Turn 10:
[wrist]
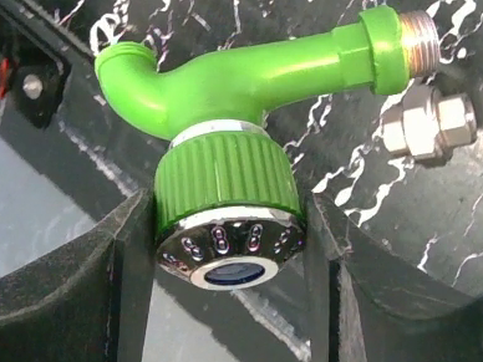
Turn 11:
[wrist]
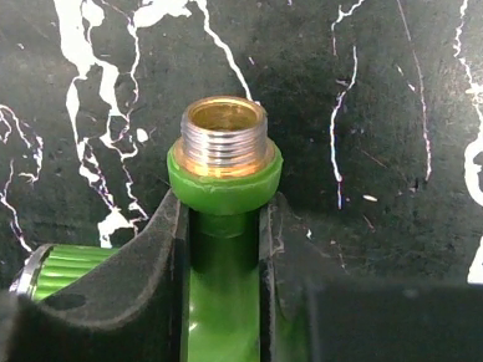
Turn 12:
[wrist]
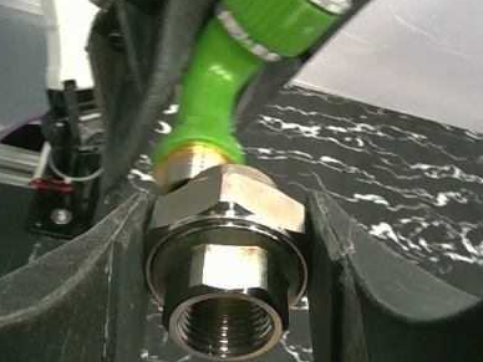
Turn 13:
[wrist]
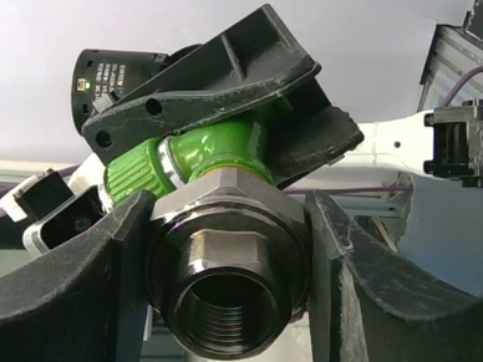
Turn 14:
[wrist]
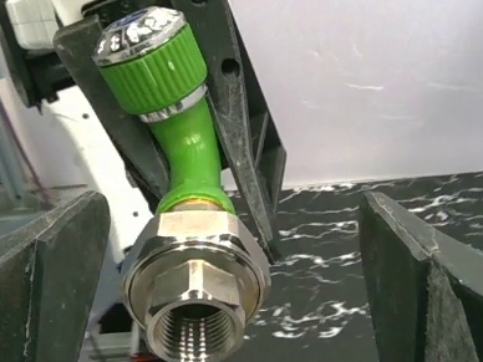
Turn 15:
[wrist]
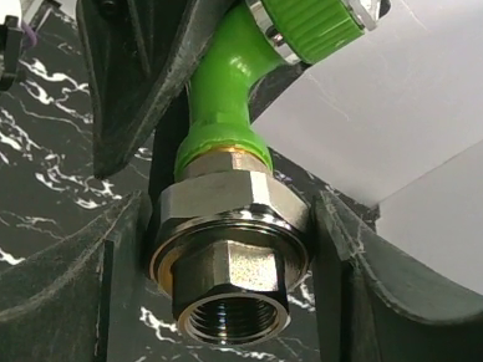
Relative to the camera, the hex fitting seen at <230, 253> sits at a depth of 11.9 centimeters.
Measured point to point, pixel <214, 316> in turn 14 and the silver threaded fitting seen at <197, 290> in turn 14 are 1.2 centimeters apart.
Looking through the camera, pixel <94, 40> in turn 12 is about 22.3 centimeters away.
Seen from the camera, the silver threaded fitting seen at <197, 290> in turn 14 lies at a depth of 13.7 centimeters.
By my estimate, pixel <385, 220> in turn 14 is 11.9 centimeters from the camera.
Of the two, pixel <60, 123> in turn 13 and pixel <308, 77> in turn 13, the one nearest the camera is pixel <308, 77> in turn 13.
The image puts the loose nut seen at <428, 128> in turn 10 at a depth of 25.6 centimeters.
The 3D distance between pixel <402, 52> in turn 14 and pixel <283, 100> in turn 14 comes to 19.5 centimeters.
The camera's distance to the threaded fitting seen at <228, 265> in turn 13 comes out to 11.2 centimeters.
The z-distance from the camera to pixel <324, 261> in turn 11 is 9.3 centimeters.
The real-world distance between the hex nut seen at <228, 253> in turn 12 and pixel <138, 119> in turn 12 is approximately 8.8 centimeters.
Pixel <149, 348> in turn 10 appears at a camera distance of 47.1 centimeters.
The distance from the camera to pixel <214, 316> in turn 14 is 14.5 centimeters.
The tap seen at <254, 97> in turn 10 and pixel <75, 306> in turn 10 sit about 8.8 centimeters from each other.
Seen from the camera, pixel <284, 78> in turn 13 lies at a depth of 16.7 centimeters.
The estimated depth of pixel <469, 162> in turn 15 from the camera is 97.3 centimeters.
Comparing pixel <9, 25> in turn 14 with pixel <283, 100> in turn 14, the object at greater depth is pixel <283, 100> in turn 14.
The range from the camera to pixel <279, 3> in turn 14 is 74.1 centimeters.
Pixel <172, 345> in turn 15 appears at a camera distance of 61.9 centimeters.
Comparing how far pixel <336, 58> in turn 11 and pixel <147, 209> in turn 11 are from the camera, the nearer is pixel <336, 58> in turn 11.
